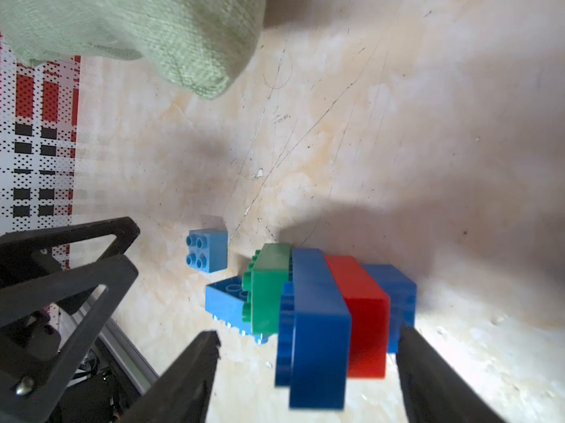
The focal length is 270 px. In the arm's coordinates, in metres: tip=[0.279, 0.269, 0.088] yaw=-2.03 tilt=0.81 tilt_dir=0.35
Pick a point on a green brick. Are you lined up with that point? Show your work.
Green brick: pixel (267, 274)
Going straight down, the gripper lands at: (305, 352)
Error right in the picture ≈ -0.040 m
Error up in the picture ≈ 0.017 m
Picture right, in the arm's axes = (cos(yaw), sin(yaw)) = (cos(-2.03), sin(-2.03)) = (-0.443, -0.896)
Picture up, in the arm's axes = (-sin(yaw), cos(yaw)) = (0.896, -0.443)
Move = error right * picture right + error up * picture up = -0.040 * (-0.443, -0.896) + 0.017 * (0.896, -0.443) = (0.033, 0.028) m
Target = tip + move = (0.279, 0.269) + (0.033, 0.028) = (0.312, 0.297) m
Length of the move = sqrt(0.033^2 + 0.028^2) = 0.043 m
Lined up (within 0.02 m)? 0.043 >= 0.02, so no
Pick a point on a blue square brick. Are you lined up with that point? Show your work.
Blue square brick: pixel (206, 241)
Going straight down, the gripper lands at: (305, 352)
Error right in the picture ≈ -0.149 m
Error up in the picture ≈ 0.024 m
Picture right, in the arm's axes = (cos(yaw), sin(yaw)) = (cos(-2.03), sin(-2.03)) = (-0.443, -0.896)
Picture up, in the arm's axes = (-sin(yaw), cos(yaw)) = (0.896, -0.443)
Move = error right * picture right + error up * picture up = -0.149 * (-0.443, -0.896) + 0.024 * (0.896, -0.443) = (0.088, 0.123) m
Target = tip + move = (0.279, 0.269) + (0.088, 0.123) = (0.367, 0.392) m
Length of the move = sqrt(0.088^2 + 0.123^2) = 0.151 m
Lined up (within 0.02 m)? 0.151 >= 0.02, so no
